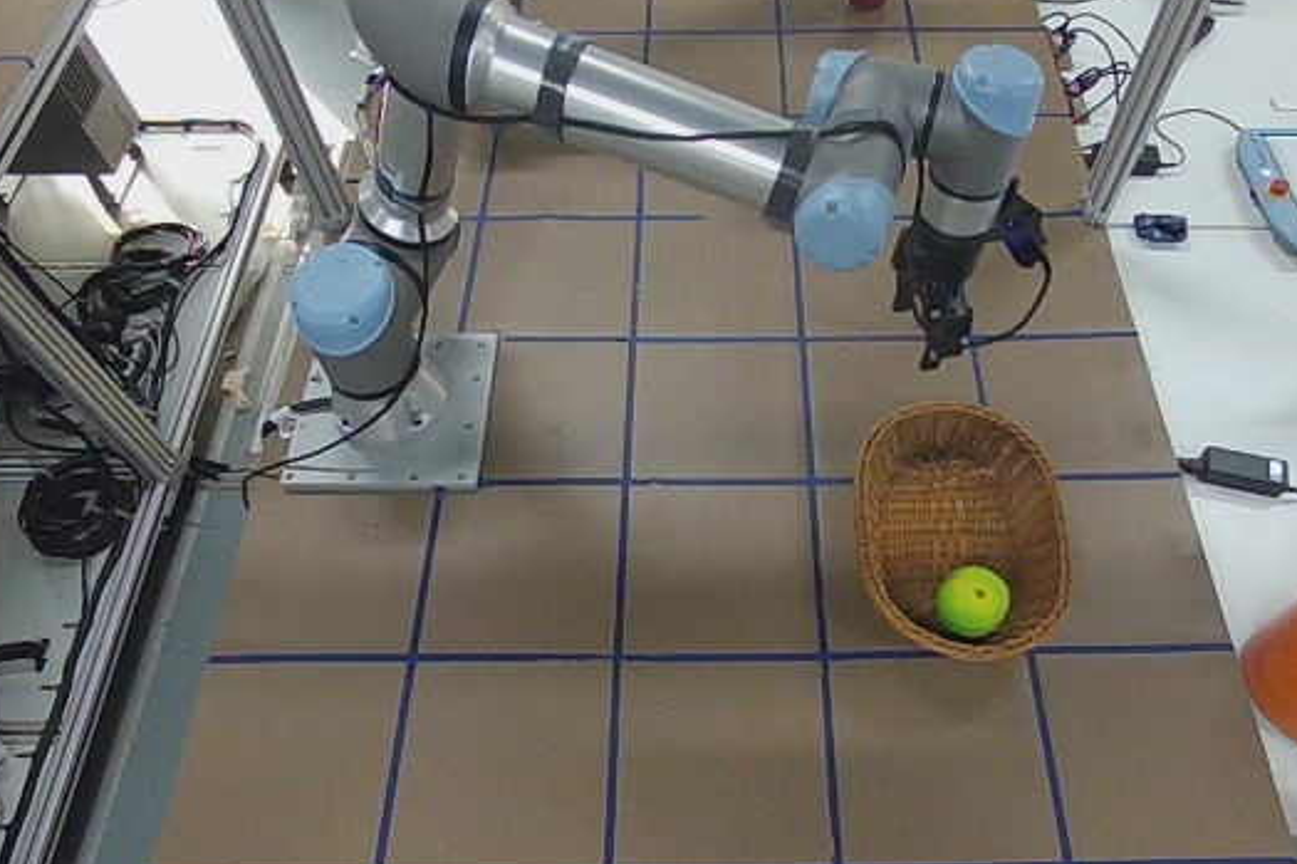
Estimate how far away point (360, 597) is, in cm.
110.1
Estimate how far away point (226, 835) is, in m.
0.96
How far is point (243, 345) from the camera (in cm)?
232.1
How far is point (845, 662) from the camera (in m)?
1.06
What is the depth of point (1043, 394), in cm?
124.9
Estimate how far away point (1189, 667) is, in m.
1.05
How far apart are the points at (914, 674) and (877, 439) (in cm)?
29.3
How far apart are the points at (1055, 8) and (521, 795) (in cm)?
178.7
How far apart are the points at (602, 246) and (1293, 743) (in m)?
1.14
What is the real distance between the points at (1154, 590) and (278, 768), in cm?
102.8
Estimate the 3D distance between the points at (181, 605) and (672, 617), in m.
1.42
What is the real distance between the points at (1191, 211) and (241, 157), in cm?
230.8
